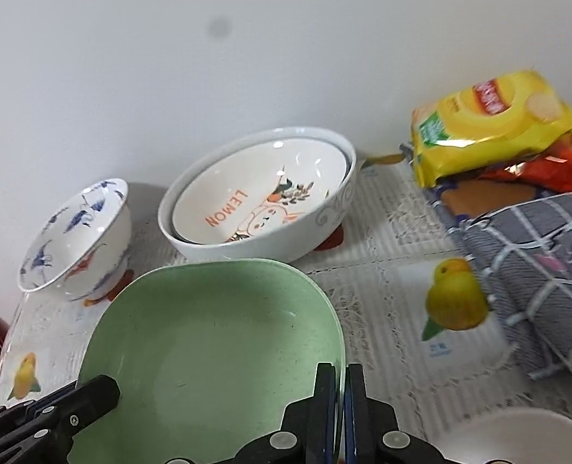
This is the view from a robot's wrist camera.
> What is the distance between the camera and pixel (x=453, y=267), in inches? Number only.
9.7
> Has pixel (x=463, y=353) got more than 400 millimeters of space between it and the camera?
no
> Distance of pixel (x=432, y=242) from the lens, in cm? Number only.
28.2
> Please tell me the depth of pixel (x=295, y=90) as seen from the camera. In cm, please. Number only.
36.8
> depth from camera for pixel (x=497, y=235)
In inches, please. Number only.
8.1
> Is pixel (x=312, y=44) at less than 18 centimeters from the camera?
no
